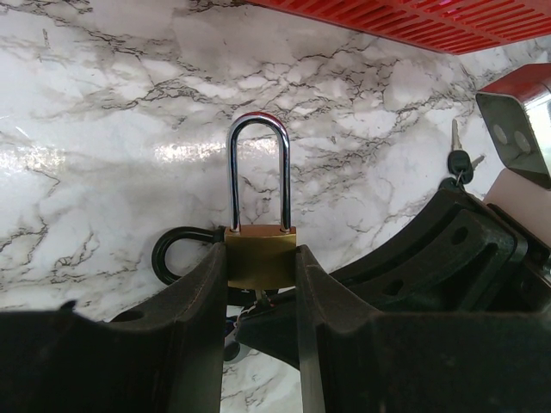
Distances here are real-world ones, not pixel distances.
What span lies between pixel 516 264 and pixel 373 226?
0.21 metres

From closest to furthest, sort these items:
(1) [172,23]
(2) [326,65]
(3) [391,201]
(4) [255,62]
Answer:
(1) [172,23], (4) [255,62], (2) [326,65], (3) [391,201]

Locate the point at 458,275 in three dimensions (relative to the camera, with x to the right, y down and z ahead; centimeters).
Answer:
(7.0, 2.5, 13.0)

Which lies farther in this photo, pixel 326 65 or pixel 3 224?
pixel 326 65

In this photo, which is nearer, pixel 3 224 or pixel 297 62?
pixel 3 224

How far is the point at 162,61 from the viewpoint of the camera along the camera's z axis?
0.22 meters

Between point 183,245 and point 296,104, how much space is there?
0.468 feet

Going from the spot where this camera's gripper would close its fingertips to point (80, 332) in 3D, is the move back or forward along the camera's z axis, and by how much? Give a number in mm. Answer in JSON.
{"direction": "back", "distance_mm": 115}

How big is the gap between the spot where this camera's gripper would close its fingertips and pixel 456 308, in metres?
0.08

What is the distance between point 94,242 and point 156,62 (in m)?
0.12

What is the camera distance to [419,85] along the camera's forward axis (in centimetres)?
35.0

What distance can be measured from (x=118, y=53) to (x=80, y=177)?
0.08 metres

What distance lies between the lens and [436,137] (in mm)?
368

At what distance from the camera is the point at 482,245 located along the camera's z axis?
0.384 feet

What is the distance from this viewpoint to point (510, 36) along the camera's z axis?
29.7cm

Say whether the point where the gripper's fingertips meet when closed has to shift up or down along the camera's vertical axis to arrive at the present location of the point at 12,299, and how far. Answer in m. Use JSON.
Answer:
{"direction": "down", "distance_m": 0.031}

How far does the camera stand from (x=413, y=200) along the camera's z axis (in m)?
0.35

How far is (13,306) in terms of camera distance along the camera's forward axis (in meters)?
0.19

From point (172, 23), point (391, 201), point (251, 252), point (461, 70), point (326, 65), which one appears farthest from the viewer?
point (461, 70)

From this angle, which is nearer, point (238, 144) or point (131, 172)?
point (131, 172)

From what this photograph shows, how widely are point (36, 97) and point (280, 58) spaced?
16.7 centimetres

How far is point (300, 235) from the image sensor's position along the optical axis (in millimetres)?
283

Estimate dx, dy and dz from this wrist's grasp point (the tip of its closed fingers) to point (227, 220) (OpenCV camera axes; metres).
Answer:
(-0.031, -0.011, 0.100)

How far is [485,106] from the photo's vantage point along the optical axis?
14.4 centimetres

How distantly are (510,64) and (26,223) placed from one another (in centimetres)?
55.4

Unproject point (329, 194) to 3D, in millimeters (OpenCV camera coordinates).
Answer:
(45, -15, 296)

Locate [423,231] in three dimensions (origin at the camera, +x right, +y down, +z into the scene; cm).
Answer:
(6.4, 0.9, 14.9)
